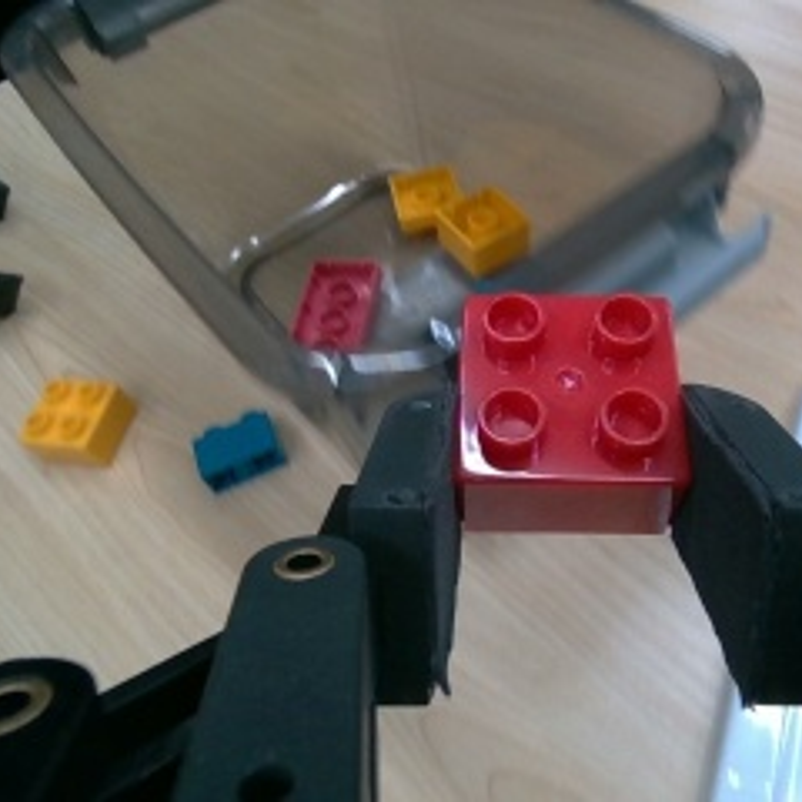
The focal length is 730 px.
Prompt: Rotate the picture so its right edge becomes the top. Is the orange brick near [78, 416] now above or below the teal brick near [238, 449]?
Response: below

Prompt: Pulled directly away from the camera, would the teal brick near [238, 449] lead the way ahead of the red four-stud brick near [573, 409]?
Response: yes

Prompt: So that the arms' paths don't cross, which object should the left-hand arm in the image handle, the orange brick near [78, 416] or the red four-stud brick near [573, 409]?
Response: the orange brick

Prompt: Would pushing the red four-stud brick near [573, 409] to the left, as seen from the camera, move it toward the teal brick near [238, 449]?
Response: yes

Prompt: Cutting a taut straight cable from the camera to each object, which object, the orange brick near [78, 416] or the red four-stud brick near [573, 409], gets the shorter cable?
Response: the red four-stud brick

